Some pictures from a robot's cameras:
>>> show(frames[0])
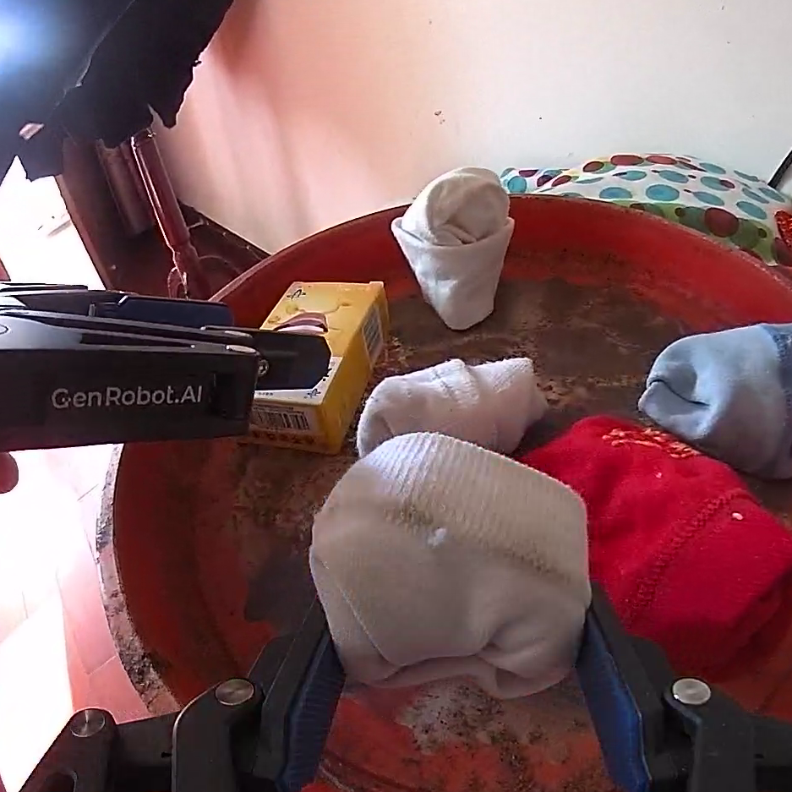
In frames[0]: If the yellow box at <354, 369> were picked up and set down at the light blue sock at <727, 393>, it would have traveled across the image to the right.
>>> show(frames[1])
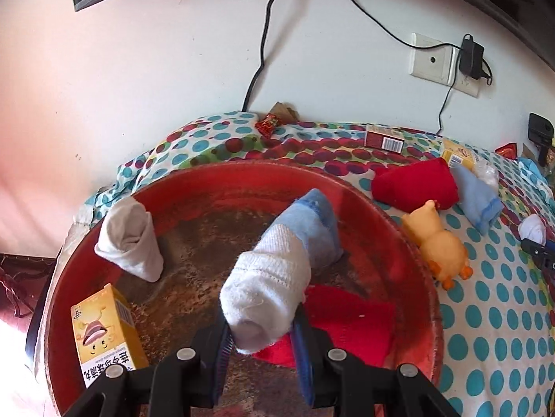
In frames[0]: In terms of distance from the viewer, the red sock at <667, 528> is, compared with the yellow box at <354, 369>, closer.
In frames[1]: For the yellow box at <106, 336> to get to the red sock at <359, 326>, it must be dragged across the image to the right.
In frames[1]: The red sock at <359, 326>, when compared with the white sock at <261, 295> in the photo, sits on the right.
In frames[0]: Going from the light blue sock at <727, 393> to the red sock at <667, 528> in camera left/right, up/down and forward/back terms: 0.039 meters left, 0.042 meters down and 0.036 meters back.
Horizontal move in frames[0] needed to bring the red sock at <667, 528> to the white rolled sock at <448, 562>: left.
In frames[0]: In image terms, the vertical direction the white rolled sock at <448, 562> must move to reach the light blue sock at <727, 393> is up.
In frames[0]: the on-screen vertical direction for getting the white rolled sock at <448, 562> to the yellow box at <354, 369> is up
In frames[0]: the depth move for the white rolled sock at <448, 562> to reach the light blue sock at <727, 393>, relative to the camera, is farther
